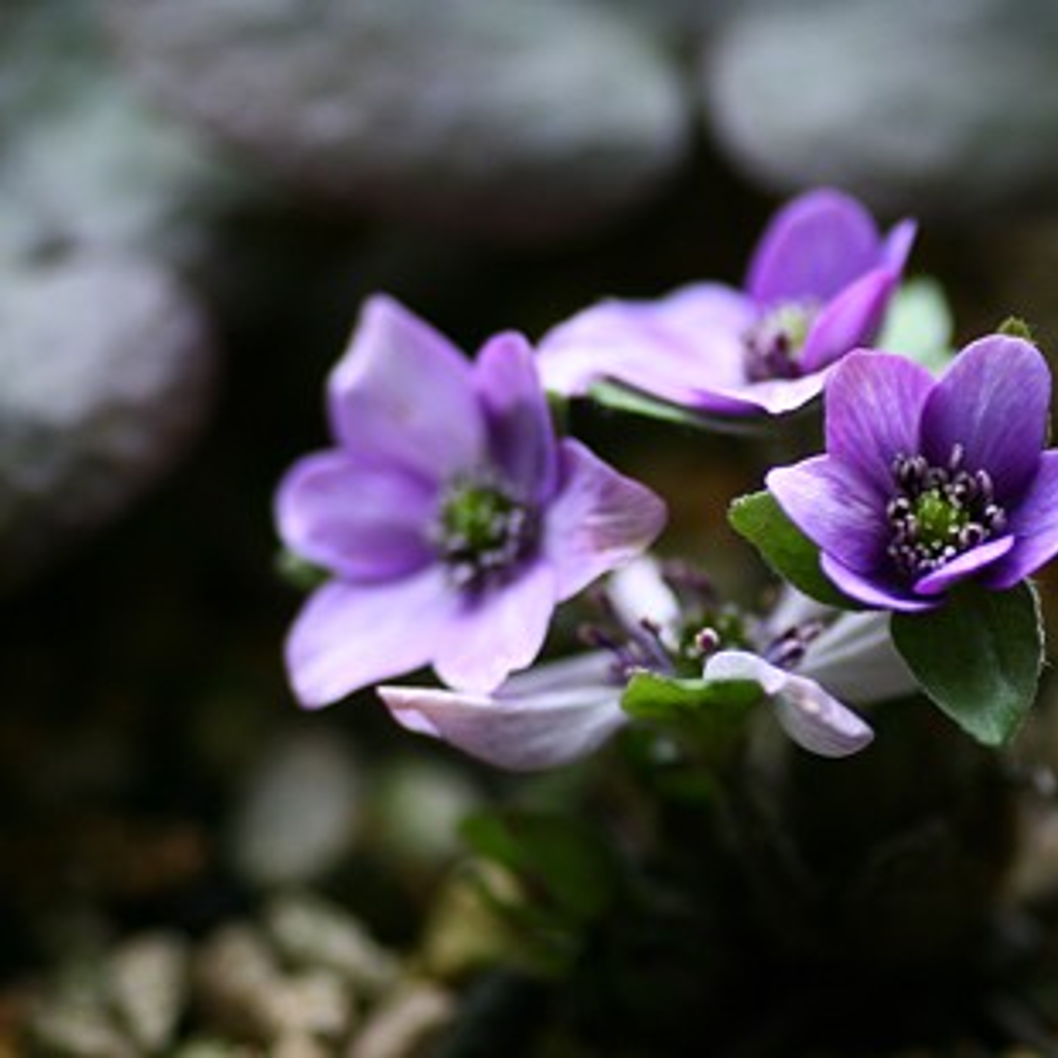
camera range to the purple flower near column 674, row 643 - 0.197 meters
sensor-to-green leaf near column 977, row 656 distance - 0.180 meters
viewer distance to the purple petal near column 513, row 721 - 0.191 meters
the white petal near column 796, row 704 depth estimate - 0.183 meters
the gray rock near column 298, row 810 or the cluster of flowers near column 564, row 520 in front - the cluster of flowers
the spot at column 479, row 5 distance from viewpoint - 0.261 meters
camera range to the spot at column 199, row 800 - 0.256 meters
line length the white petal near column 796, row 704 to the spot at column 479, row 5 - 0.101 meters
